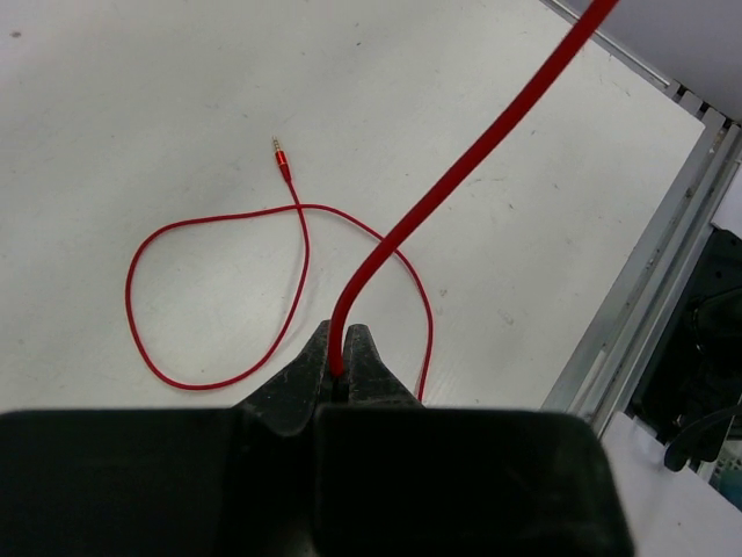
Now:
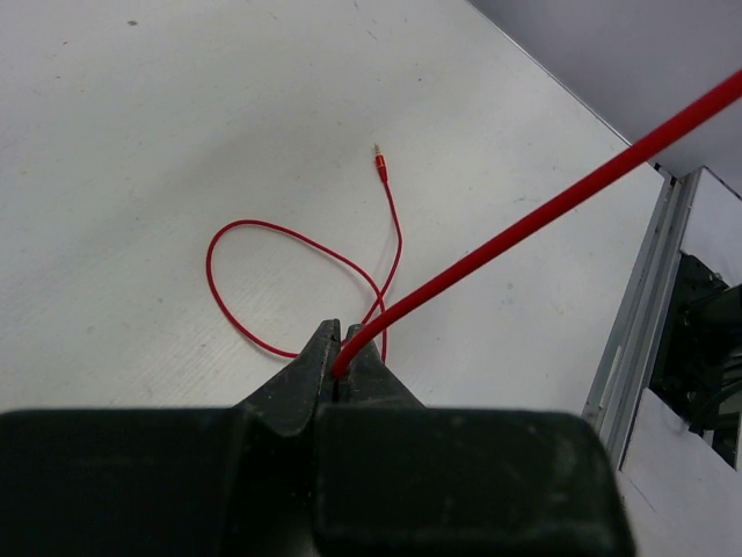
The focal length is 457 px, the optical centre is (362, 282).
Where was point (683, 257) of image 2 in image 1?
[715, 231]
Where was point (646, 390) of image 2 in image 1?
[618, 414]
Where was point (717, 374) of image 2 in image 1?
[731, 389]
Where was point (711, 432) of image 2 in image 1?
[711, 464]
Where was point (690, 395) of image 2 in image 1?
[681, 418]
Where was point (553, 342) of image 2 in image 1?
[493, 359]
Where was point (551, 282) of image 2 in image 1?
[503, 283]
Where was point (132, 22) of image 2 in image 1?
[16, 34]
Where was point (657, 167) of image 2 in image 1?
[705, 109]
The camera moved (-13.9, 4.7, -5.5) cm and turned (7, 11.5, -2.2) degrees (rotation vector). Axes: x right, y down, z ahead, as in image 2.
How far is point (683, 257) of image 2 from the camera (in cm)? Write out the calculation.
Same point in image 1: (715, 231)
Lens distortion: small
Corrected for the turn = (715, 231) rotated by (-7, -11.5, 2.2) degrees = (586, 300)
Parallax in x = 586 - 683 = -97 px
Pixels from centre = 586 - 362 = 224 px
Depth = (focal length * move right - pixels from centre * move ahead) / parallax = (457 * (-13.9) - 224 * (-5.5)) / (-97) = (-6352.3 - (-1232)) / (-97) = -5120.3 / (-97) = 52.8 cm
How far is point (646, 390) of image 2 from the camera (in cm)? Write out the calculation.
Same point in image 1: (618, 414)
Lens distortion: small
Corrected for the turn = (618, 414) rotated by (-7, -11.5, 2.2) degrees = (510, 471)
Parallax in x = 510 - 646 = -136 px
Pixels from centre = 510 - 362 = 148 px
Depth = (focal length * move right - pixels from centre * move ahead) / parallax = (457 * (-13.9) - 148 * (-5.5)) / (-136) = (-6352.3 - (-814)) / (-136) = -5538.3 / (-136) = 40.7 cm
